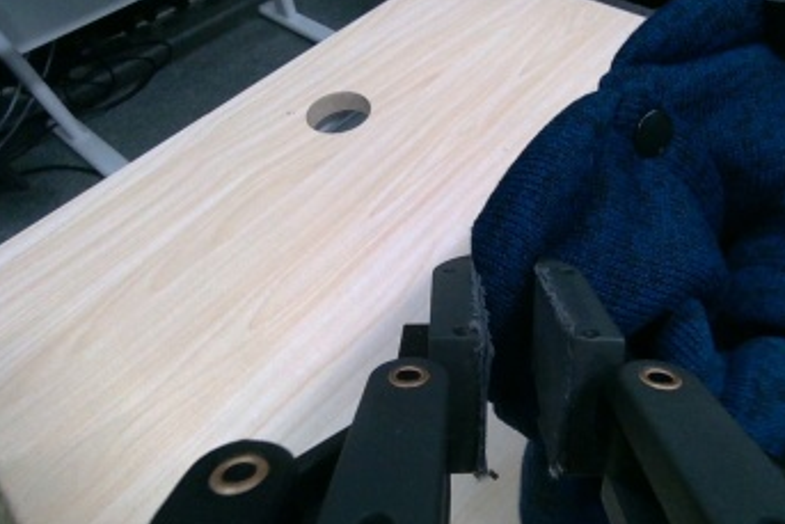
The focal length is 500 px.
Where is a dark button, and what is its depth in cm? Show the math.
Location: (655, 131)
Endpoints: (653, 110), (653, 156)
Apparent size = 156 - 110 = 46 px
Actual size ≈ 1.1 cm
Distance = focal length * actual size / apparent size = 500 * 1.1 / 46 = 12.0 cm
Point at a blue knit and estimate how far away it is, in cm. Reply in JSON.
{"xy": [710, 255], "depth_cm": 10.9}
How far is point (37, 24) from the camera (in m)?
1.348
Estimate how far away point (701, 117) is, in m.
0.131
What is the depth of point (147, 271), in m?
0.303
